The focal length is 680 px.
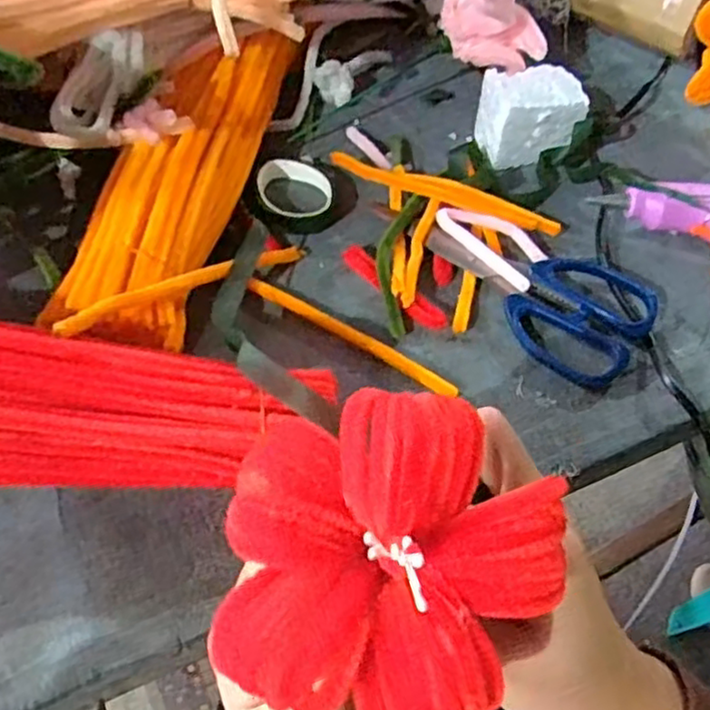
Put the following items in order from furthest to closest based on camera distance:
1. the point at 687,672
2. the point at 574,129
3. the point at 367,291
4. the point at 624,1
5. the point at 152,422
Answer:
the point at 687,672 → the point at 624,1 → the point at 574,129 → the point at 367,291 → the point at 152,422

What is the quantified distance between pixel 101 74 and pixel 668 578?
966 mm

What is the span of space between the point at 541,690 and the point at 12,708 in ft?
0.668

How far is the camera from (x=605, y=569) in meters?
0.994

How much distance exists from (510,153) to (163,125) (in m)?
0.205

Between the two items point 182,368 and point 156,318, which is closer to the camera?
point 182,368

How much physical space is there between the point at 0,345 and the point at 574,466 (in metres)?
0.253

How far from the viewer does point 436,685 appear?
6.84 inches

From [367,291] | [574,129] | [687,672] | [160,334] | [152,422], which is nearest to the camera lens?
[152,422]

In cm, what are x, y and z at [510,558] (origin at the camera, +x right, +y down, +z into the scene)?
(4.3, 5.7, 18.3)

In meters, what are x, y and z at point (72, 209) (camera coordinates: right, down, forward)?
(-0.160, -0.083, 0.437)

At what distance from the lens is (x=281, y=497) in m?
0.189

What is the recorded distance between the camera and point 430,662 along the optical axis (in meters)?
0.175

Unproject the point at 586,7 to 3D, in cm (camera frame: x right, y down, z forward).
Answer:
(17.5, -25.8, 51.5)

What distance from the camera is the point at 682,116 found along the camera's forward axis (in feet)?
1.572

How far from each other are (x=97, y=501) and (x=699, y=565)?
3.121 ft

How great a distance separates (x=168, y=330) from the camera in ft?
1.141

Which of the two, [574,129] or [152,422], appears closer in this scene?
[152,422]

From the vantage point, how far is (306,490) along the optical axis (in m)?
0.190

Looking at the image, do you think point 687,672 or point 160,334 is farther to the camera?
point 687,672

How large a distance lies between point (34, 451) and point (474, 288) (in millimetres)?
231

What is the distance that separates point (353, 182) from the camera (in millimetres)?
445

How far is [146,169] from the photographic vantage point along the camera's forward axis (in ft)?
1.292
